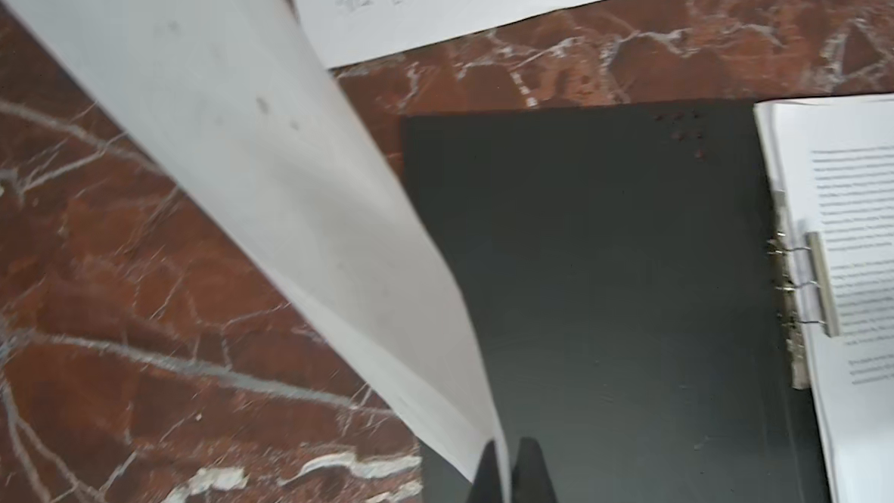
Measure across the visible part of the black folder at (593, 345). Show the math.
Physical size ~ 21.7 cm
Endpoints: (486, 367), (779, 307)
Size in the image = sqrt((779 - 486)**2 + (367 - 307)**2) = 299 px
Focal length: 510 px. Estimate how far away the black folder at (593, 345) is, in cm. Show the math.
Depth = focal length * physical size / size in the image = 510 * 21.7 / 299 = 37.0 cm
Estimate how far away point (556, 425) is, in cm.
33.4
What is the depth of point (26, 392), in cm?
29.4
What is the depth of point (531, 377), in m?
0.337
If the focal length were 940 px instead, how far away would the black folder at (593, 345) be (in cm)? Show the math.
Depth = focal length * physical size / size in the image = 940 * 21.7 / 299 = 68.2 cm
